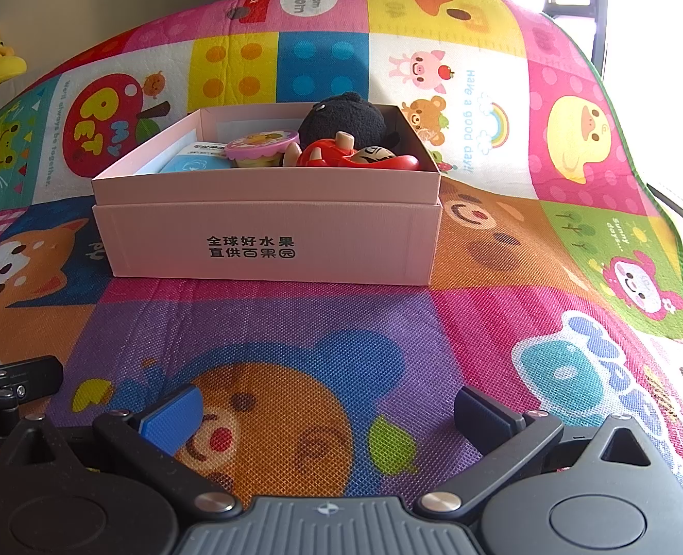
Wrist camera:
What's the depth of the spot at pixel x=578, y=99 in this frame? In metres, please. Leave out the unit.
0.396
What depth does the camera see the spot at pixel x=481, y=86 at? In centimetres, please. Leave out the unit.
38.7
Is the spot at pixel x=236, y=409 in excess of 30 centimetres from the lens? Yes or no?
no
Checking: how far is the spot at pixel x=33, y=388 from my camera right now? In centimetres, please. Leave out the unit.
12.8
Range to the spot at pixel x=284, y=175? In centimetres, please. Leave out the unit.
17.8
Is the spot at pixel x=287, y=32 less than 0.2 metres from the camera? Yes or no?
no
